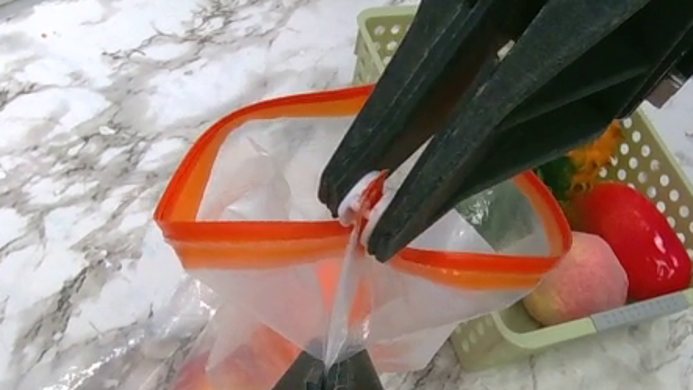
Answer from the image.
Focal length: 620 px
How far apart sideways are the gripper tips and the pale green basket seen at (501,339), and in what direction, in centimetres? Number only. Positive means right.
+9
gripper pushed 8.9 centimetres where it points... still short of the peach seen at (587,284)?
Yes.
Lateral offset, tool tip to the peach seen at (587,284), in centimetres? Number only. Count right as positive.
+16
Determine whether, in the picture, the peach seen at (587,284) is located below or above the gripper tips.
Above.
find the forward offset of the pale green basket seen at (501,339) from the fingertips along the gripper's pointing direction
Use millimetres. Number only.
129
